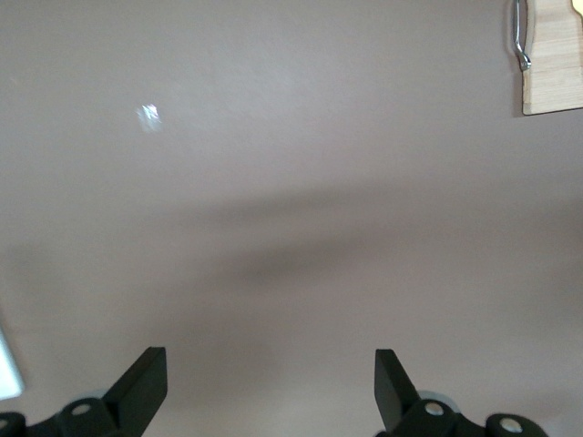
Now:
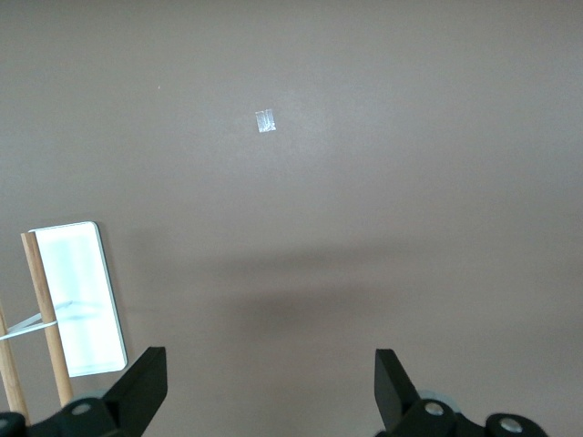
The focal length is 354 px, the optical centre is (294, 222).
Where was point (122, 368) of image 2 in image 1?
[17, 393]
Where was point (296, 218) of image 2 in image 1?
[193, 223]
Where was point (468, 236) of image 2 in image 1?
[375, 231]
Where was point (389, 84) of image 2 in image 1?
[284, 71]
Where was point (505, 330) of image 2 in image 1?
[414, 320]
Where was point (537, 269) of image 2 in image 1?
[444, 260]
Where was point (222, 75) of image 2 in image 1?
[89, 63]
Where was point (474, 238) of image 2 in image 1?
[381, 232]
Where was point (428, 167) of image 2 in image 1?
[331, 162]
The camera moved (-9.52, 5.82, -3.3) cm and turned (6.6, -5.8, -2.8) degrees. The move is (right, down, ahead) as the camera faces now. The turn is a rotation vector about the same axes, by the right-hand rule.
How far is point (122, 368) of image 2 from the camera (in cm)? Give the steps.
Match in image 1: (17, 393)
Lens distortion: small
Without the rotation = (17, 393) rotated by (-6.6, 5.8, 2.8) degrees = (48, 418)
Shift in x = 48 - 122 = -74 px
Pixels from centre = 48 - 294 = -246 px
Depth = (focal length * move right - pixels from centre * move ahead) / shift = (354 * (-9.52) - (-246) * (-3.3)) / (-74) = (-3370.08 - 811.8) / (-74) = -4181.88 / (-74) = 56.5 cm
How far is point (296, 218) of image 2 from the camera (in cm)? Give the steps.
Match in image 1: (193, 223)
Lens distortion: small
Without the rotation = (193, 223) rotated by (-6.6, 5.8, 2.8) degrees = (229, 259)
Shift in x = 229 - 296 = -67 px
Pixels from centre = 229 - 294 = -65 px
Depth = (focal length * move right - pixels from centre * move ahead) / shift = (354 * (-9.52) - (-65) * (-3.3)) / (-67) = (-3370.08 - 214.5) / (-67) = -3584.58 / (-67) = 53.5 cm
